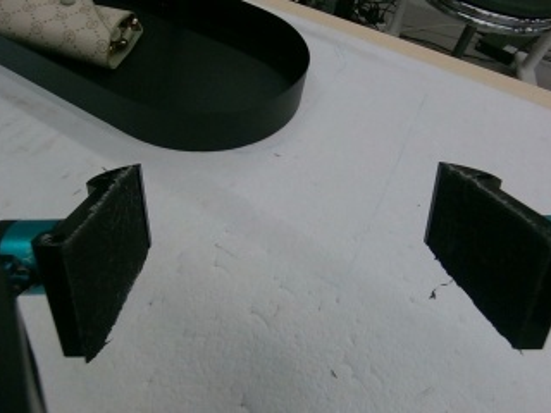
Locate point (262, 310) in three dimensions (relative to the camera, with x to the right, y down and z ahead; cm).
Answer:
(-0.6, 4.8, 17.3)

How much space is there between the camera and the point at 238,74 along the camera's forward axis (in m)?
0.291

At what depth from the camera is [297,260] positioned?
19.2 cm

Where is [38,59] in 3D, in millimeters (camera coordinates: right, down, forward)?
(-151, -94, 230)

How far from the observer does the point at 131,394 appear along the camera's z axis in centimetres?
14.3

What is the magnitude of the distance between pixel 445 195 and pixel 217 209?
128mm

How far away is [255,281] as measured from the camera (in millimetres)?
181

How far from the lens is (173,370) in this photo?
0.494 ft

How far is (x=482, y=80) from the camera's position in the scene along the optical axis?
1.158 feet

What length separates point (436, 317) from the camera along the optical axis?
0.599ft

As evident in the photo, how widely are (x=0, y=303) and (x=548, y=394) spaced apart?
0.674ft

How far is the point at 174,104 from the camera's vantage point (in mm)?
258

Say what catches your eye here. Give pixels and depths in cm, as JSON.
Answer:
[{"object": "tray", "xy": [195, 121], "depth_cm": 21.4}, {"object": "mat", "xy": [281, 284], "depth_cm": 18.2}, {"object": "pouch", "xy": [52, 26], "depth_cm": 25.4}]

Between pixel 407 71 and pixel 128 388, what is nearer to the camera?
pixel 128 388

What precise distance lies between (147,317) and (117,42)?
214 mm

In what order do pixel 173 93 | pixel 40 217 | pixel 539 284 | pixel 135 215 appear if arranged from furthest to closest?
pixel 173 93 → pixel 40 217 → pixel 135 215 → pixel 539 284

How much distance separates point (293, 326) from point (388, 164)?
0.428 ft

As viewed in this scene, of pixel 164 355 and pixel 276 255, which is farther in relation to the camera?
pixel 276 255
